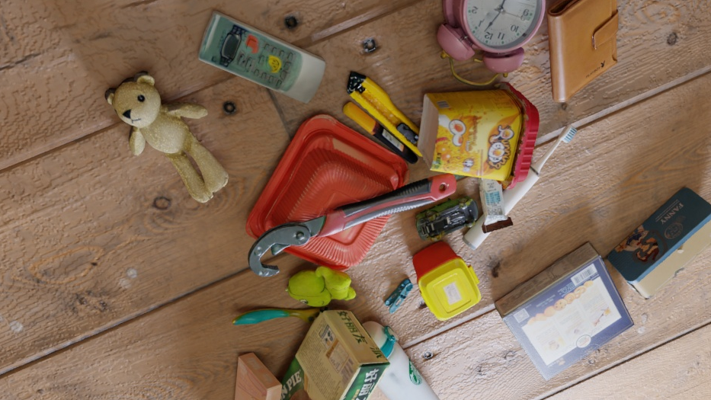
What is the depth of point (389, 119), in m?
0.89
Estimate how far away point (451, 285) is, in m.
0.96
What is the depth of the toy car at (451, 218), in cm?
97.0
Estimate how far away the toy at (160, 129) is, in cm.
78.7
